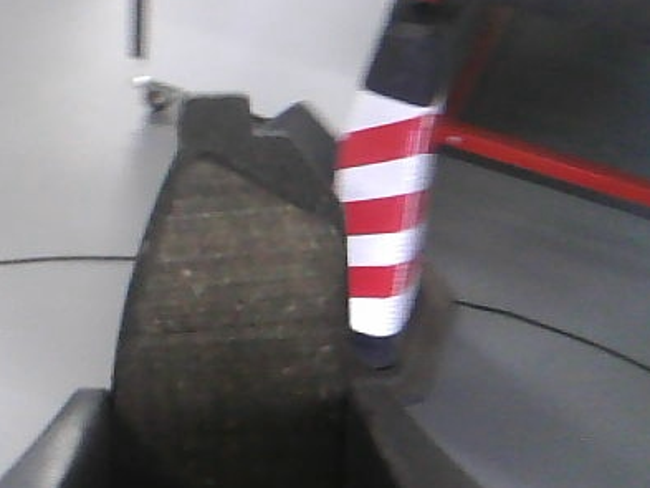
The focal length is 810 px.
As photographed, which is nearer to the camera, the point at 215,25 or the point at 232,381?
the point at 232,381

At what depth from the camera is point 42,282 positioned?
4.967ft

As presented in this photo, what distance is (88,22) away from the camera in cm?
226.7

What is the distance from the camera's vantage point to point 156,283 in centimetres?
11.9

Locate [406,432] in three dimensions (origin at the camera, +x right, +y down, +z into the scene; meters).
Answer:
(0.010, 0.025, 0.109)

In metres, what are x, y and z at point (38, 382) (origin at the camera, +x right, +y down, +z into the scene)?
(-0.484, 0.237, 1.344)

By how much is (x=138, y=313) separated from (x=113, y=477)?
0.024 m

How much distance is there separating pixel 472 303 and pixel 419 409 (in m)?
0.305

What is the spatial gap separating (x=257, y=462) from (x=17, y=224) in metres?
1.627

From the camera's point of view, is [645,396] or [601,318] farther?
[601,318]

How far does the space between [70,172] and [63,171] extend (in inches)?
0.63

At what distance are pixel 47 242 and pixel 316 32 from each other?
27.31 inches

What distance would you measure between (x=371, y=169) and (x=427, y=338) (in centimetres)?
42.6

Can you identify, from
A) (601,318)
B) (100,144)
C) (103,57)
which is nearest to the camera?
(601,318)

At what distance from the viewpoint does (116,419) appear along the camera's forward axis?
0.116 m

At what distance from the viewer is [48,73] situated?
204.5cm

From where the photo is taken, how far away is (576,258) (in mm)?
1821

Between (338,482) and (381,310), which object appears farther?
(381,310)

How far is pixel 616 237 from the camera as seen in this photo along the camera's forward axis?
6.216ft

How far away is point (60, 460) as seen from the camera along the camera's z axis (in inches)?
3.94

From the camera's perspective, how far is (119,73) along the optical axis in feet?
6.896

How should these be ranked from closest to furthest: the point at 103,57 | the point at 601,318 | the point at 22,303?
the point at 22,303, the point at 601,318, the point at 103,57

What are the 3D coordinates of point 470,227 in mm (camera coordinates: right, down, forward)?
(315, -36, 1842)
